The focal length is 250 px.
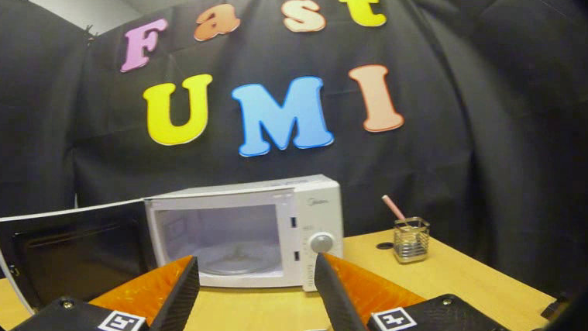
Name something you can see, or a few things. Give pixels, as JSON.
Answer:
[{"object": "microwave", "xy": [250, 235]}]

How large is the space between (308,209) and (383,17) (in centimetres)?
103.0

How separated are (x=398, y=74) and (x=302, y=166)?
557 millimetres

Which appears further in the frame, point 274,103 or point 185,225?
point 274,103

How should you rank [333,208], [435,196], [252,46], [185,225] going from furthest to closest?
[252,46]
[435,196]
[185,225]
[333,208]

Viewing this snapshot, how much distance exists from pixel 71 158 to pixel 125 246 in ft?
3.086

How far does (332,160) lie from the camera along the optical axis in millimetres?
884

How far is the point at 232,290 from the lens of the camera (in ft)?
1.587

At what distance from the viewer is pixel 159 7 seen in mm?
1893

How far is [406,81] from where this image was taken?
864mm

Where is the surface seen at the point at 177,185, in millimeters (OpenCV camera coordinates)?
(-451, 93, 915)

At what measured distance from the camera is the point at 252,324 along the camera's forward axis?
347mm

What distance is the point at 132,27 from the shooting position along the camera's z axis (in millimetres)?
972

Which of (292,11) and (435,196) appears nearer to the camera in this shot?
(435,196)

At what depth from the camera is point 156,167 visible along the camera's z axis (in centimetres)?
92.1

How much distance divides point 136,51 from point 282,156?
0.948 m

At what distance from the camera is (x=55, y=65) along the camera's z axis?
746 millimetres

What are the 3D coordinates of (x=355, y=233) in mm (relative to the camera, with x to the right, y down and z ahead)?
(224, 278, 865)
